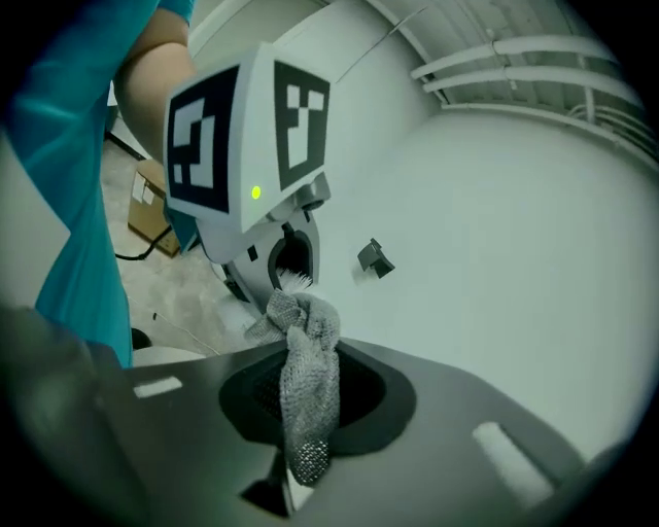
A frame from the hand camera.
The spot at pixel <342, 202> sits 1475mm from the camera.
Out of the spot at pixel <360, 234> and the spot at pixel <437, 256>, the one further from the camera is the spot at pixel <360, 234>.
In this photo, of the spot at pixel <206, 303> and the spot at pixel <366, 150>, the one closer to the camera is the spot at pixel <206, 303>.
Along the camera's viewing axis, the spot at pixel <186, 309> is 799mm out.
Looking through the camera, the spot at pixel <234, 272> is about 102mm away.
